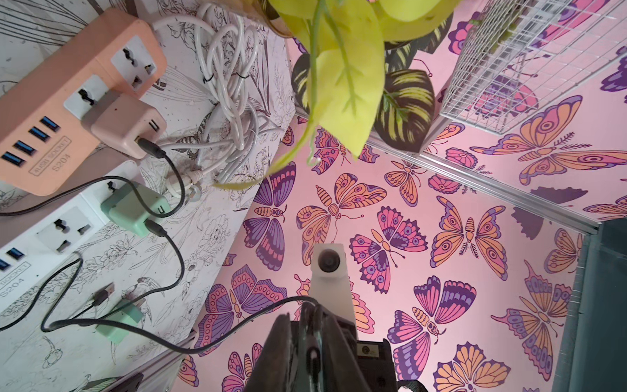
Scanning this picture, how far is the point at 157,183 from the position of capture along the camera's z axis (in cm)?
33.5

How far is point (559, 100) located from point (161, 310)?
844 mm

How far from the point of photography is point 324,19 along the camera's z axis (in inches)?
3.65

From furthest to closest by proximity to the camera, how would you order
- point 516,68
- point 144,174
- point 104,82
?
point 516,68
point 144,174
point 104,82

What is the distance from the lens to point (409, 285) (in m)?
0.689

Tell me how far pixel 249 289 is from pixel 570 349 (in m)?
0.885

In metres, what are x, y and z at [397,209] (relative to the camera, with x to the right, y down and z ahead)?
(0.260, 0.038, 0.739)

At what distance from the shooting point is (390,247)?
71.5 cm

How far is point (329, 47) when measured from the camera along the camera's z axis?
0.309 feet

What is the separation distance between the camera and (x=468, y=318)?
26.17 inches

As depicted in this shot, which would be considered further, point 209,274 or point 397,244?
point 397,244

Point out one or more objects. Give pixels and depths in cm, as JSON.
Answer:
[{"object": "orange power strip", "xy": [38, 99], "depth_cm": 16.5}]

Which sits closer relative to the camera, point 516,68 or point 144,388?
point 516,68

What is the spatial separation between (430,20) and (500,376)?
0.859 meters

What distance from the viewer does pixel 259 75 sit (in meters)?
0.482

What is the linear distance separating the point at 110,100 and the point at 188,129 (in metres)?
0.155

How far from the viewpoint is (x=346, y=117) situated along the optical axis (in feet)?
0.349

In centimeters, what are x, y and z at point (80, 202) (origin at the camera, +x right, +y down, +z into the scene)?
(-21.4, 0.6, 21.2)
